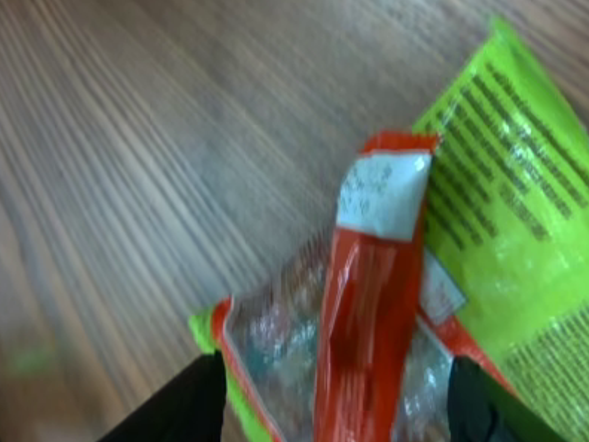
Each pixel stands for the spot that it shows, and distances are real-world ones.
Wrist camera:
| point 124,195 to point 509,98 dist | 0.19 metres |
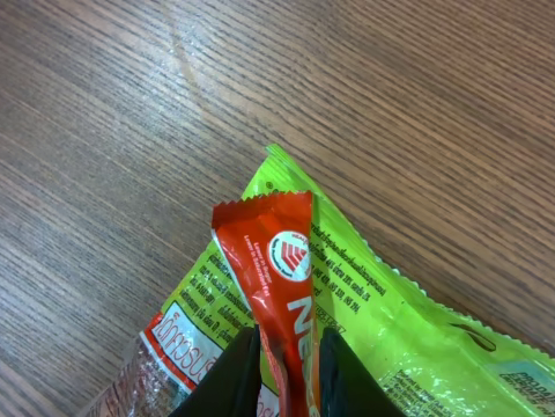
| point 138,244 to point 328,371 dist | 0.09 metres |
